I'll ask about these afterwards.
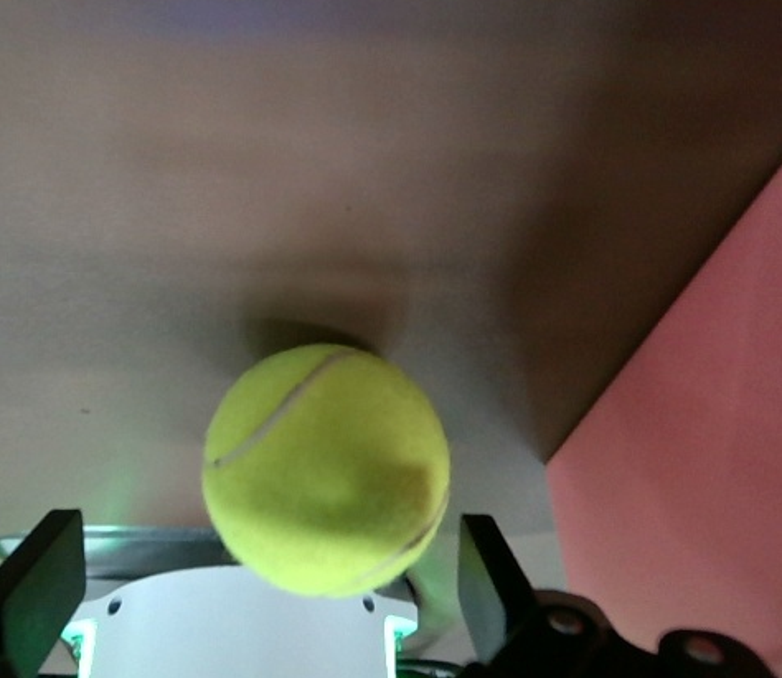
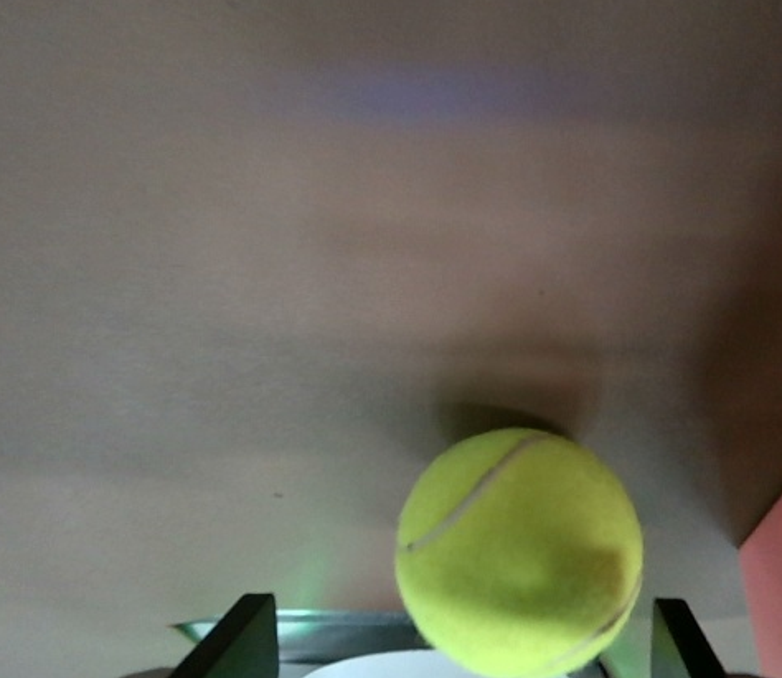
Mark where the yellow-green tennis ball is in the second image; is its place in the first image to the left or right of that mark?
left
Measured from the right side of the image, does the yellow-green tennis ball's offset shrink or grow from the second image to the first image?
grow
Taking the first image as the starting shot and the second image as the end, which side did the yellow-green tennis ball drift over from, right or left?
left
